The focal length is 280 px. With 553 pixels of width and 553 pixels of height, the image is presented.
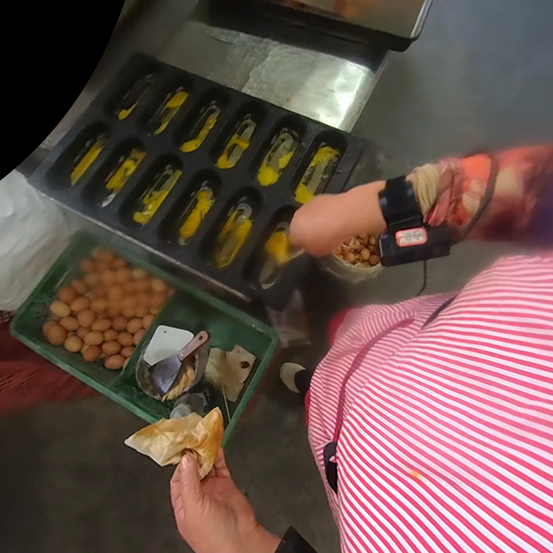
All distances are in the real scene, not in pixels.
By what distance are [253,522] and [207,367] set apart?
53.5 centimetres

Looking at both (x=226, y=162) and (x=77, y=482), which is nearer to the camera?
(x=226, y=162)

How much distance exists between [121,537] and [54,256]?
117.9cm

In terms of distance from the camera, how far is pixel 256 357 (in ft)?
2.808

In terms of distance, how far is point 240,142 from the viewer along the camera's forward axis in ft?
2.072

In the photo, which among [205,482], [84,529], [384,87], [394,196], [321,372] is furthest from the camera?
[384,87]

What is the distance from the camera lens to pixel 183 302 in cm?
89.4

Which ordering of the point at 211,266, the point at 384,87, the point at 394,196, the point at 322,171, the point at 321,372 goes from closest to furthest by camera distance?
the point at 394,196 < the point at 321,372 < the point at 211,266 < the point at 322,171 < the point at 384,87

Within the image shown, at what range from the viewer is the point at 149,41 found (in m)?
1.006

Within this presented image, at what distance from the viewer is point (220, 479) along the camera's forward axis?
365 millimetres

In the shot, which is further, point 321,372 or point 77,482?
point 77,482

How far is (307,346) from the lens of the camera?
4.152 ft

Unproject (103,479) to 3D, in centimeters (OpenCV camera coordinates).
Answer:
(-75.4, 88.6, 122.1)

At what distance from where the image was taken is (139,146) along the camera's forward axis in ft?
2.055

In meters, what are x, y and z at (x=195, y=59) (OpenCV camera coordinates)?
(-0.232, -0.618, 0.799)

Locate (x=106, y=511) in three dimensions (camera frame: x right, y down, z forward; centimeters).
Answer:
(-70.4, 97.4, 116.2)

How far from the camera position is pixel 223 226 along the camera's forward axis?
576 millimetres

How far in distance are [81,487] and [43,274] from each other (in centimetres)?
98.2

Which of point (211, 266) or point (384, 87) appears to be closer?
point (211, 266)

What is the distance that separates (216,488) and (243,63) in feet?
2.835

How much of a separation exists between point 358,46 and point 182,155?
1.864ft

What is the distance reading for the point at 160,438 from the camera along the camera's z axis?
1.127 ft

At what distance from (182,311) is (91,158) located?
470 millimetres
